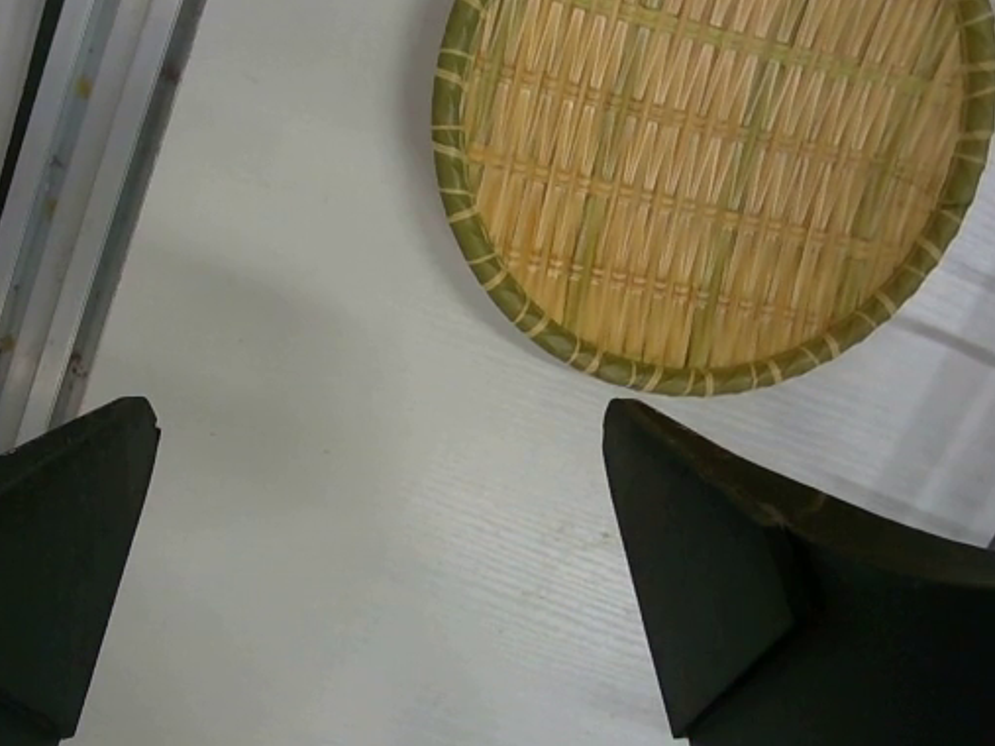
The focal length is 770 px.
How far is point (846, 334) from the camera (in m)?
0.252
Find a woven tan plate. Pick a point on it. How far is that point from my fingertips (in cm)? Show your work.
Where the fingertips would meet: pixel (387, 416), depth ~ 14.9 cm
Woven tan plate: pixel (717, 77), depth ~ 24.5 cm
Forward = object depth - fingertip depth = 24.5 - 14.9 = 9.6 cm
Right of the fingertips ~ 10.2 cm
Down from the fingertips ~ -9.8 cm
Total distance = sqrt(forward**2 + right**2 + down**2) = sqrt(9.6**2 + 10.2**2 + (-9.8)**2) = 17.1 cm
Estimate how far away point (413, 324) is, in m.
0.268
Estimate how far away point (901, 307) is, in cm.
27.4
